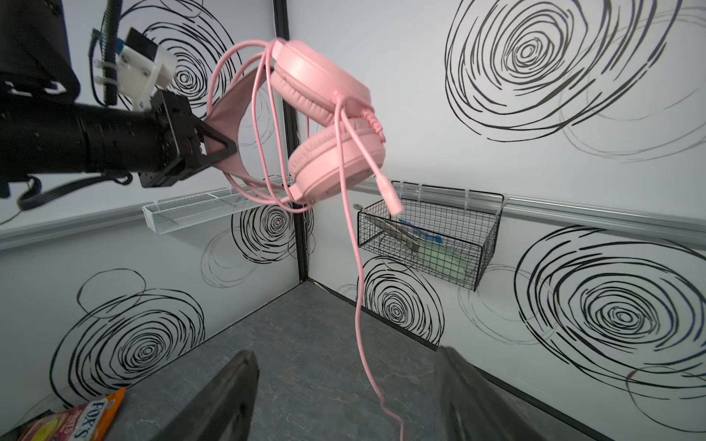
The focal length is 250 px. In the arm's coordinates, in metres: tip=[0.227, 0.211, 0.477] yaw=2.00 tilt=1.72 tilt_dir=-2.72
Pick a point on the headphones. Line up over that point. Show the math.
Headphones: at (322, 90)
Where the gripper would land: below the image
Gap right in the image: about -0.014 m
Gap up in the image: about 0.162 m
Image right, in the arm's axes = (cos(yaw), sin(yaw)) = (cos(2.00), sin(2.00)) = (-0.416, 0.909)
Image up, in the arm's axes = (-sin(yaw), cos(yaw)) = (-0.909, -0.416)
Move = gap right * image right + gap up * image up = -0.014 * (-0.416, 0.909) + 0.162 * (-0.909, -0.416) = (-0.141, -0.080) m
New position = tip + move = (0.227, 0.211) + (-0.141, -0.080) = (0.086, 0.131) m
Length of the move = sqrt((-0.141)^2 + (-0.080)^2) = 0.162 m
Lined up to begin with (within 0.02 m)? 0.162 >= 0.02, so no
